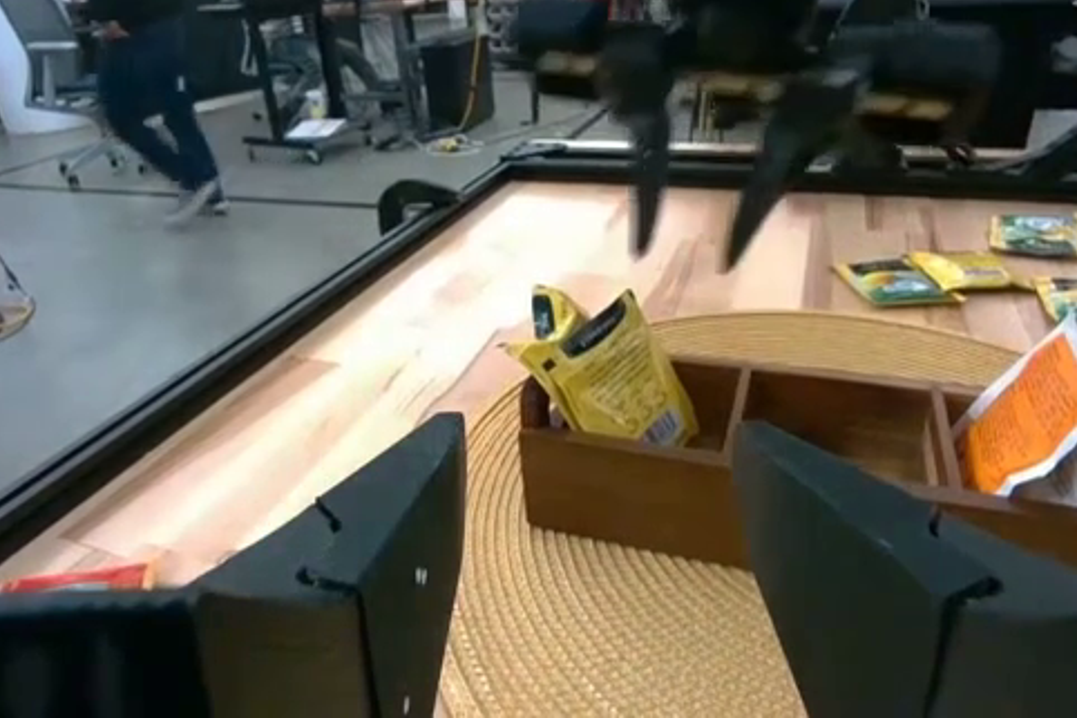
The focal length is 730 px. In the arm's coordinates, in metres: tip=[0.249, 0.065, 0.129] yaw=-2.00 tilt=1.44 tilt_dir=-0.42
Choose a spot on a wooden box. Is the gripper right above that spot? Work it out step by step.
Wooden box: at (642, 495)
Where the gripper would land: below the image
Gap right in the image: about 0.020 m
Gap up in the image: about 0.132 m
Image right, in the arm's axes = (cos(yaw), sin(yaw)) = (cos(-2.00), sin(-2.00)) = (-0.416, -0.909)
Image up, in the arm's axes = (-sin(yaw), cos(yaw)) = (0.909, -0.416)
Move = gap right * image right + gap up * image up = 0.020 * (-0.416, -0.909) + 0.132 * (0.909, -0.416) = (0.112, -0.073) m
Goal = tip + move = (0.249, 0.065) + (0.112, -0.073) = (0.361, -0.008) m
Distance to move = sqrt(0.112^2 + (-0.073)^2) = 0.134 m
Lined up (within 0.02 m)? 0.134 >= 0.02, so no
